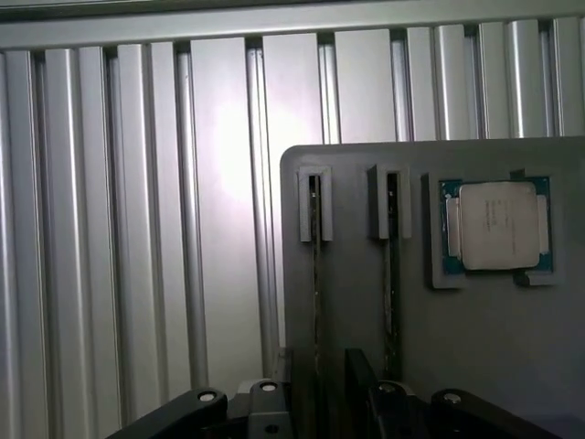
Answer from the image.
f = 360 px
- Now find how far the ram at pixel (316, 274) is from the grey plastic holder plate at pixel (494, 365). Roughly is fine. Answer in a sentence.
- The 3D distance between the grey plastic holder plate at pixel (494, 365) and the ram at pixel (316, 274) comes to 4 inches.
- For a 0.7 inches opening, is the square silver-capped processor at pixel (497, 227) narrow enough? Write 1 for yes and 0 for no.
- 0
